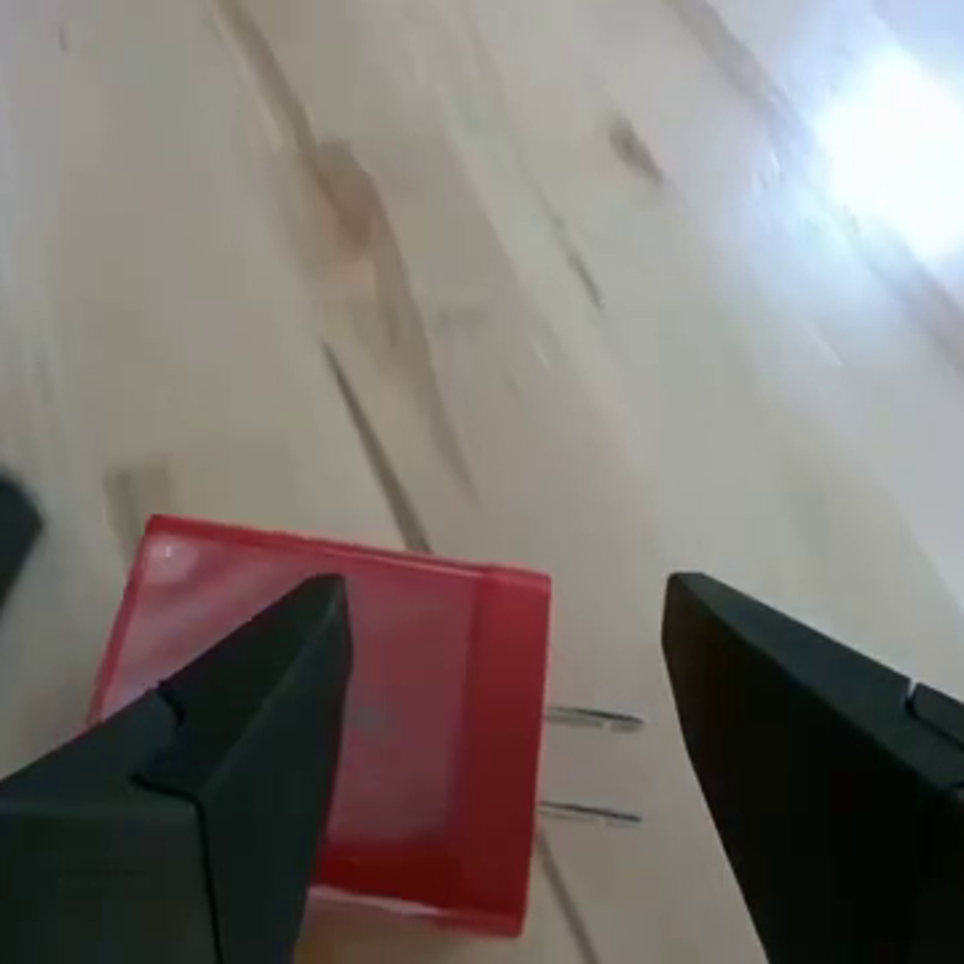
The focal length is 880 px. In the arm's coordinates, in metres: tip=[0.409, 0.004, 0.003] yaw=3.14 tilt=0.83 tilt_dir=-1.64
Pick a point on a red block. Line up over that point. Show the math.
Red block: at (429, 834)
Spot straight below the gripper: (525, 625)
Offset right in the image ≈ -0.012 m
Offset up in the image ≈ -0.025 m
Image right, in the arm's axes = (cos(yaw), sin(yaw)) = (cos(3.14), sin(3.14)) = (-1.000, 0.002)
Image up, in the arm's axes = (-sin(yaw), cos(yaw)) = (-0.002, -1.000)
Move = offset right × image right + offset up × image up = -0.012 × (-1.000, 0.002) + (-0.025) × (-0.002, -1.000) = (0.012, 0.025) m
New position = tip + move = (0.409, 0.004) + (0.012, 0.025) = (0.421, 0.029) m
Length of the move = √(0.012² + 0.025²) = 0.028 m
Lined up already (within 0.02 m)? 0.028 ≥ 0.02, so no
